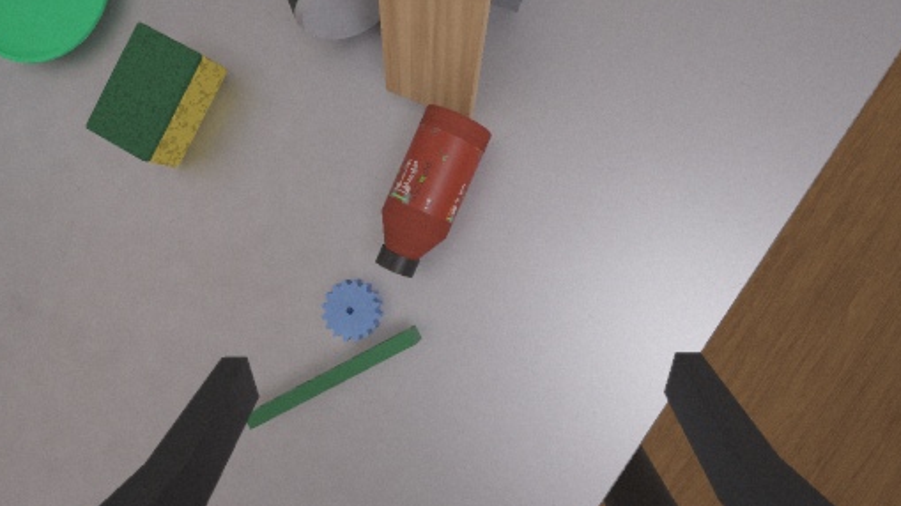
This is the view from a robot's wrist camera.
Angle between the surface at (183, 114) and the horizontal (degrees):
89
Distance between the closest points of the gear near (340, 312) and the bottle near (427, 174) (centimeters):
2.5
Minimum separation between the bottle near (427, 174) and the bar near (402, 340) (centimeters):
4.0
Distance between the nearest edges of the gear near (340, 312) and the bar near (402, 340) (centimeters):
1.0
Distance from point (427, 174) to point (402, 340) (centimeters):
12.5
